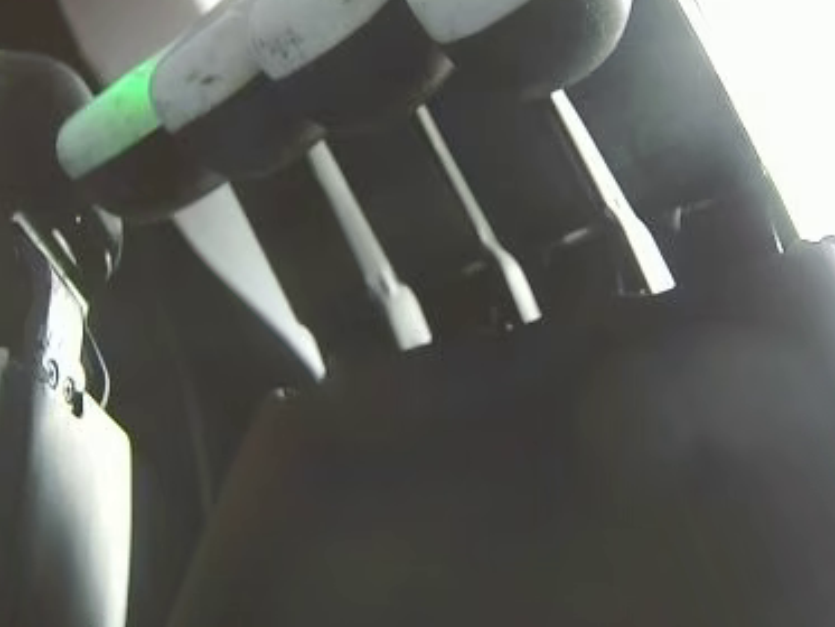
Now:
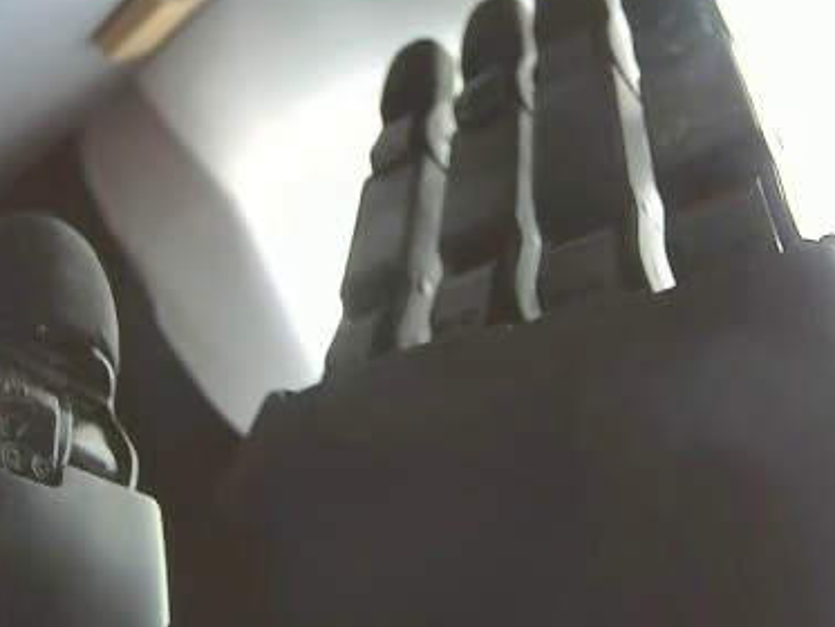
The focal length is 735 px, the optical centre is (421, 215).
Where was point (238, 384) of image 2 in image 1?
[225, 226]
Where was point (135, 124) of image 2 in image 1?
out of view
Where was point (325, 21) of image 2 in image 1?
out of view
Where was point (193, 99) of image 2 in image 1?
out of view
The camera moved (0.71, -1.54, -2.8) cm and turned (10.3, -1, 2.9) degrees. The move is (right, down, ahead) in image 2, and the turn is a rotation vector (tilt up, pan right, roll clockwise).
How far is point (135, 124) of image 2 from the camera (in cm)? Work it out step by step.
In image 1: out of view, so can't triangulate
Depth ~ 49.4 cm
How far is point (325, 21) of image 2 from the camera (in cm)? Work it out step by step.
In image 1: out of view, so can't triangulate
Depth ~ 40.1 cm
